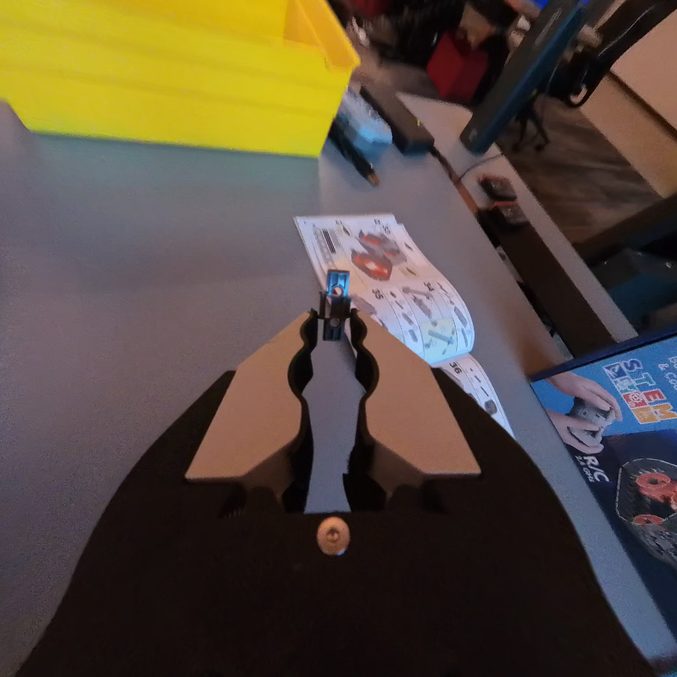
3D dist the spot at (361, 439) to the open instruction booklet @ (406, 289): 21.9 cm.
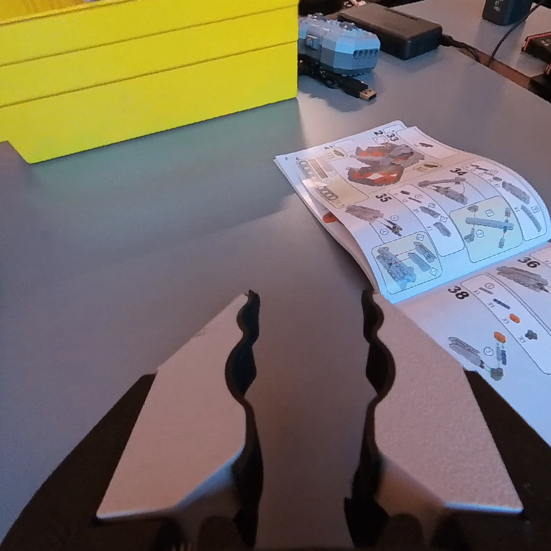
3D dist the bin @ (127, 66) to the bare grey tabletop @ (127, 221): 13.5 cm.
